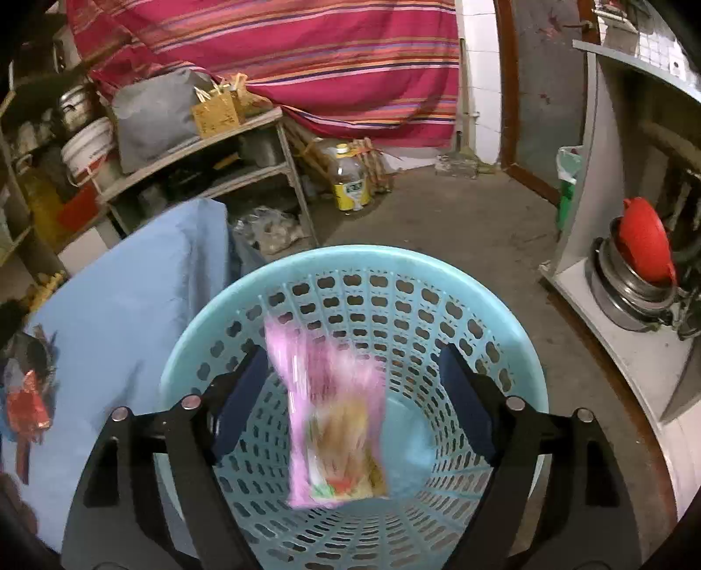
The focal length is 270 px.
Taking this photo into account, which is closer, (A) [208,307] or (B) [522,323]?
(A) [208,307]

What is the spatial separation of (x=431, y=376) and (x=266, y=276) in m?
0.195

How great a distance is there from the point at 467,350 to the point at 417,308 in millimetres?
57

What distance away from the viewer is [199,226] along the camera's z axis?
14.84 inches

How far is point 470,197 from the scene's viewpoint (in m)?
1.196

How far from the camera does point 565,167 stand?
0.575m

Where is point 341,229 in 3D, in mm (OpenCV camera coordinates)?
(-39, -213, 1149)

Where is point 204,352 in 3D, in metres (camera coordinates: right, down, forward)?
(-0.115, 0.057, 0.186)

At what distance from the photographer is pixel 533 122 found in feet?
3.136

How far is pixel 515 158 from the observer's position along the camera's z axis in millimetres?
1206

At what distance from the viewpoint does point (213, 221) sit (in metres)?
0.401

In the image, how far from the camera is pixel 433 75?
104.0 cm

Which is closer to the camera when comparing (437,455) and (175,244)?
(437,455)

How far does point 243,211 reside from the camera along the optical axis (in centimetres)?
107.6

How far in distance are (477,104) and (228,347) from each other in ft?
5.654

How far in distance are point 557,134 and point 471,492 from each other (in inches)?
56.50

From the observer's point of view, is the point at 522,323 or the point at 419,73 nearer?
the point at 522,323
